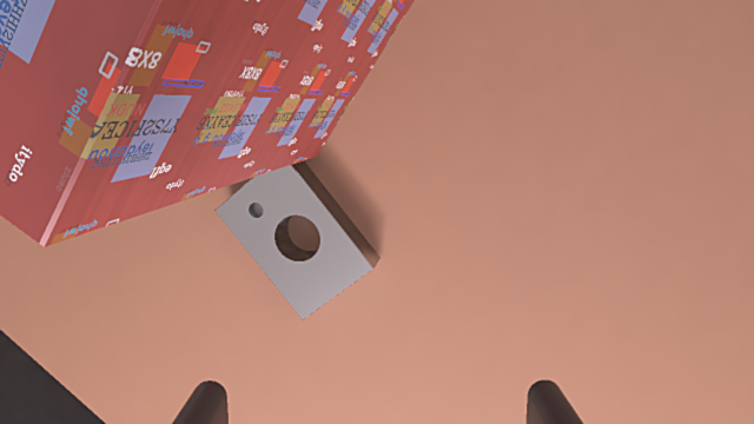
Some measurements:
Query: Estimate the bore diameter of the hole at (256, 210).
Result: 9 mm
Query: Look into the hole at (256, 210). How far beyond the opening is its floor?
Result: 7 mm
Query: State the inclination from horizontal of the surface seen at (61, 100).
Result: 0 deg
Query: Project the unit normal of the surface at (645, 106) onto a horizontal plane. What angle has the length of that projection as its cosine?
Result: 90 deg
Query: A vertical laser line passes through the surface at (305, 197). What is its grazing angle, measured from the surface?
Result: 89 deg
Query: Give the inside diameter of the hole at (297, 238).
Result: 27 mm
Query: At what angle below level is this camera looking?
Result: 74 deg
